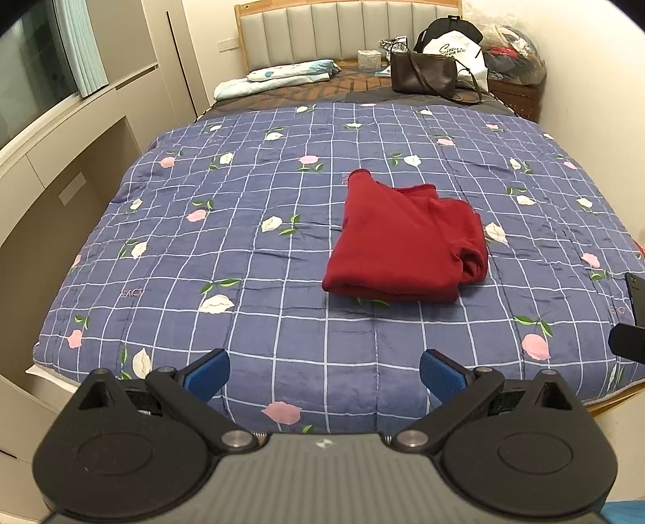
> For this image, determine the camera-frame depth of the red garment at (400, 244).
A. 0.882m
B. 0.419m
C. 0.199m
B. 0.419m
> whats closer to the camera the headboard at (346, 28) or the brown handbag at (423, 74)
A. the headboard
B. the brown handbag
B. the brown handbag
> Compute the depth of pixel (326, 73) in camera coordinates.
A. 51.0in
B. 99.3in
A. 51.0in
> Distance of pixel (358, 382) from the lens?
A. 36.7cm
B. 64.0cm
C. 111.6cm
A. 36.7cm
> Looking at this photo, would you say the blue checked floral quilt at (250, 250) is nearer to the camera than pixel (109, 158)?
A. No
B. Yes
B. Yes
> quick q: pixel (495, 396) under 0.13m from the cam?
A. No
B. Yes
B. Yes
